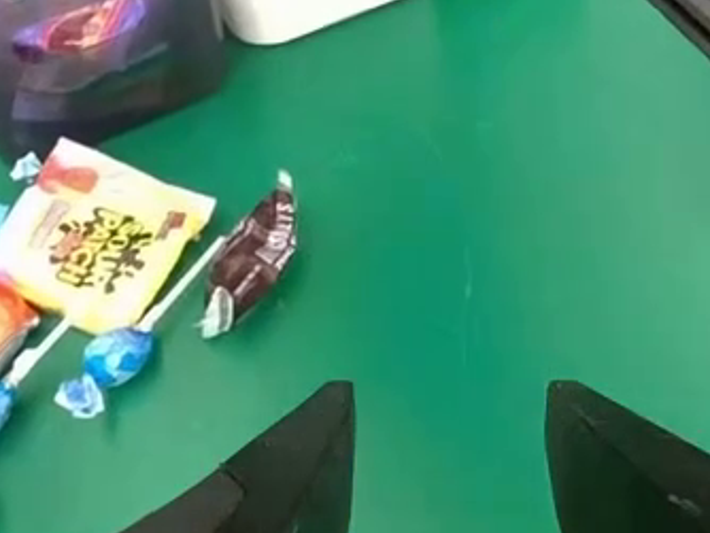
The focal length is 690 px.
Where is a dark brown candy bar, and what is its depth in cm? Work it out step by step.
Pixel: (260, 247)
Endpoints: (203, 333), (292, 201)
Size in pixels = sqrt((292 - 203)**2 + (333 - 201)**2) = 159 px
True size ~ 6.4 cm
Depth = focal length * true size / size in pixels = 690 * 6.4 / 159 = 27.8 cm
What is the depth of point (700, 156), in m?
0.303
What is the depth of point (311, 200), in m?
0.306
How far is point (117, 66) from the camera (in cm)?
31.3
